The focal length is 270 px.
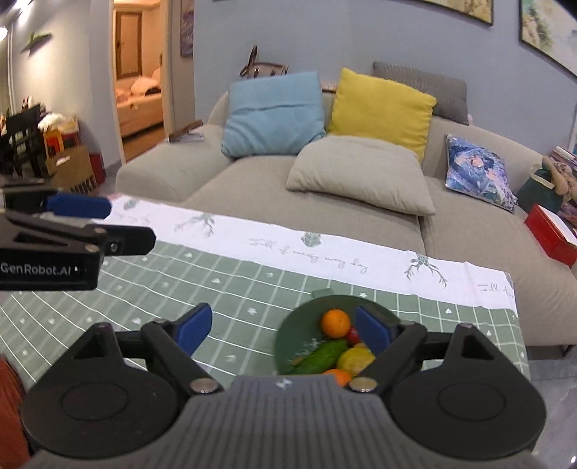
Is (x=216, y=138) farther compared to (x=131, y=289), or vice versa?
(x=216, y=138)

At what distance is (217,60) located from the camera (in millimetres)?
1263

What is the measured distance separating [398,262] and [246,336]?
1.221ft

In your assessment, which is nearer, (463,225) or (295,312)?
(295,312)

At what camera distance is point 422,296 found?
0.493 meters

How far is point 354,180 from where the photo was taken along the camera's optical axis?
735 millimetres

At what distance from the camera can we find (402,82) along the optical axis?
1014mm

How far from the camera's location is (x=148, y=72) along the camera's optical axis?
3853mm

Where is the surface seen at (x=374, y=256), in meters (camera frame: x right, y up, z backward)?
(0.206, -0.030, -0.593)

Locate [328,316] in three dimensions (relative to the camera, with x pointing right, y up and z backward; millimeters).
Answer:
(65, -107, -382)

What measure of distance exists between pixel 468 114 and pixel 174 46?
273.1cm

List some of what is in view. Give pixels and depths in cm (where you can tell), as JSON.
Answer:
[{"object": "cucumber", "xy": [320, 356], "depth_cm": 33.4}, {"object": "green checked tablecloth", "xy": [216, 289], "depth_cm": 49.7}, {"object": "small red fruit", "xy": [352, 335]}, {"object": "dark green bowl", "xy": [302, 317], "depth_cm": 37.8}, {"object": "yellow-green fruit", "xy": [355, 360], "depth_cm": 32.3}]

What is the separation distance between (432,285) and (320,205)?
0.376 m

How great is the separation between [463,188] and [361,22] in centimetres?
94.6

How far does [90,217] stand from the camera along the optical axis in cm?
16.5

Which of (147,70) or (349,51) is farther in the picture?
(147,70)

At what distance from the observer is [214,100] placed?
1418mm

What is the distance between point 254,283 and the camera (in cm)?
51.3
